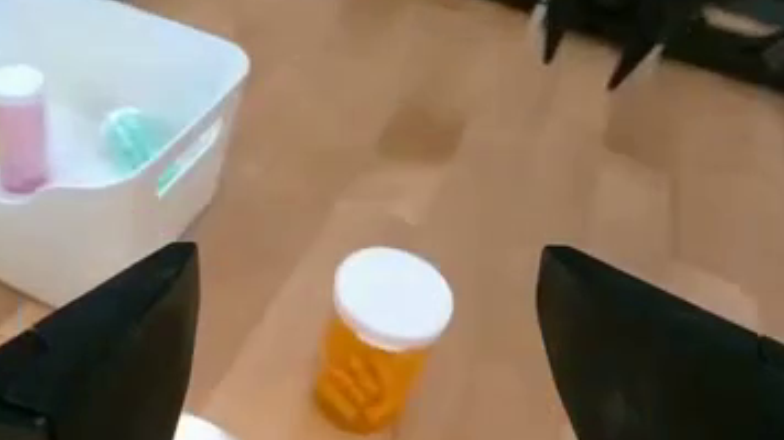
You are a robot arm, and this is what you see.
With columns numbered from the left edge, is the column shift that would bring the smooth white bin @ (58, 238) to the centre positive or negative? positive
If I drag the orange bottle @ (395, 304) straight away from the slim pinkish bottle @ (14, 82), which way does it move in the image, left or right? right
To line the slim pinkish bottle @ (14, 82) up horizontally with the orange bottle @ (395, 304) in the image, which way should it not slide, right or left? left
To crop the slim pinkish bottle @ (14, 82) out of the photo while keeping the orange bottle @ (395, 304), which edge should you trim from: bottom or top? top
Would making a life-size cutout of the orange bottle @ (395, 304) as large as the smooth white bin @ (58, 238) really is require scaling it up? yes
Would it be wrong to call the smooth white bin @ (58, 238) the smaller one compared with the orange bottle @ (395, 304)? yes
